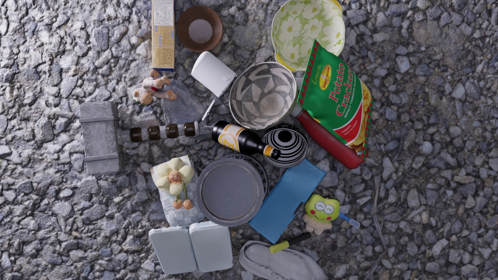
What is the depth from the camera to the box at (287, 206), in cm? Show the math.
Edges: (313, 164), (261, 235)
Physical size across the line of sight: about 23.3 cm
Apparent size = sqrt((313 - 261)^2 + (235 - 164)^2) = 88 px
Focal length: about 360 px
Depth = focal length * physical size / apparent size = 360 * 23.3 / 88 = 95.3 cm
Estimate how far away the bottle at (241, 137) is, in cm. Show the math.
Edges: (212, 128), (279, 155)
Physical size across the line of sight: about 17.8 cm
Apparent size = sqrt((279 - 212)^2 + (155 - 128)^2) = 72 px
Depth = focal length * physical size / apparent size = 360 * 17.8 / 72 = 89.0 cm
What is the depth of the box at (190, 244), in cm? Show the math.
Edges: (155, 252), (230, 241)
Physical size across the line of sight: about 18.8 cm
Apparent size = sqrt((230 - 155)^2 + (252 - 241)^2) = 76 px
Depth = focal length * physical size / apparent size = 360 * 18.8 / 76 = 89.1 cm
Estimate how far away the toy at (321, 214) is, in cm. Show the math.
Edges: (317, 194), (317, 235)
Physical size across the line of sight: about 10.9 cm
Apparent size = 235 - 194 = 41 px
Depth = focal length * physical size / apparent size = 360 * 10.9 / 41 = 95.7 cm
